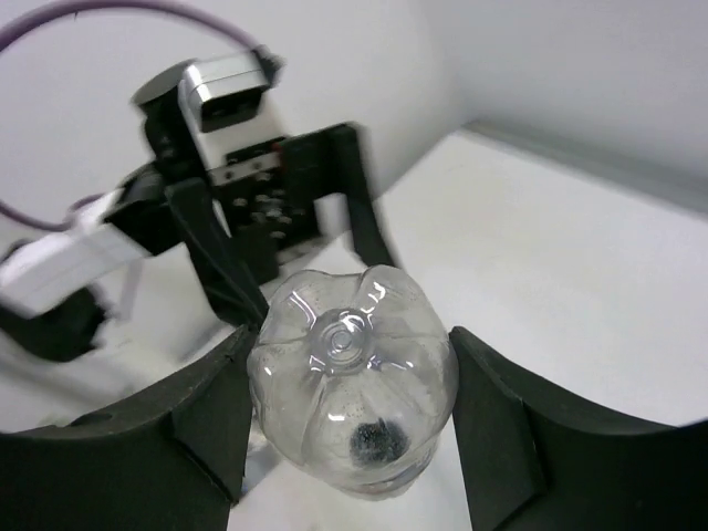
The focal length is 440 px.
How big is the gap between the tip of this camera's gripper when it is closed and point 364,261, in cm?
16.7

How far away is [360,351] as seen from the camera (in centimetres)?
12.7

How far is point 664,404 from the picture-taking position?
1.603 feet

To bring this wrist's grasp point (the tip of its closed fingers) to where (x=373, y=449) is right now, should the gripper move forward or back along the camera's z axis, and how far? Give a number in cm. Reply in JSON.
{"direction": "back", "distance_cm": 3.2}

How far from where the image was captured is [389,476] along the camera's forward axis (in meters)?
0.122

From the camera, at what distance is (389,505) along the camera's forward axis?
58.3cm

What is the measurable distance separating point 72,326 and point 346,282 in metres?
0.476

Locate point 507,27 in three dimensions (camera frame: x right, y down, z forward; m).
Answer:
(0.265, -0.445, 0.787)

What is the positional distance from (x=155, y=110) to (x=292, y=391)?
249mm

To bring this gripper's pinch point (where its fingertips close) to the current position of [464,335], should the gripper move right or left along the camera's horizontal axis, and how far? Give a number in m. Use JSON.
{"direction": "right", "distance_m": 0.034}

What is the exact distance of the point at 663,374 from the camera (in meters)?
0.505

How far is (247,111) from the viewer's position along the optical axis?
0.252m

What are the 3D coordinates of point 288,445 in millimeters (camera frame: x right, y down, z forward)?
(-21, 50, 125)

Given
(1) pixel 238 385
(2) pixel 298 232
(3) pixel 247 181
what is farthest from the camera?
(2) pixel 298 232

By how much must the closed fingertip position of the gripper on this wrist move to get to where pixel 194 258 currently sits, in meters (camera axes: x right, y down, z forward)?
(-0.098, -0.029, 0.111)

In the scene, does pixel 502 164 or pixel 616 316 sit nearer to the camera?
pixel 616 316

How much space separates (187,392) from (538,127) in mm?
922

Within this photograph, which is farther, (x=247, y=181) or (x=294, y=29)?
(x=294, y=29)

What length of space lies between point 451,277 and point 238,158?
1.790 feet

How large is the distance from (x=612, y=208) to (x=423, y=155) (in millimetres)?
527

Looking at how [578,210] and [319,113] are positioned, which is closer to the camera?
[578,210]

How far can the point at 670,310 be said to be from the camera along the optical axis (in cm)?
54.1

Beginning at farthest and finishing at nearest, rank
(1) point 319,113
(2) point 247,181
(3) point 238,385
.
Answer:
(1) point 319,113, (2) point 247,181, (3) point 238,385

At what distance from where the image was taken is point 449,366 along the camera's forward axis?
0.429 feet

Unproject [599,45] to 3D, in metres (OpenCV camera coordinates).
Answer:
(0.358, -0.340, 0.651)

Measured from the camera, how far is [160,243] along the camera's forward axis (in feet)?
1.243

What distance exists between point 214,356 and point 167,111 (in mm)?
237
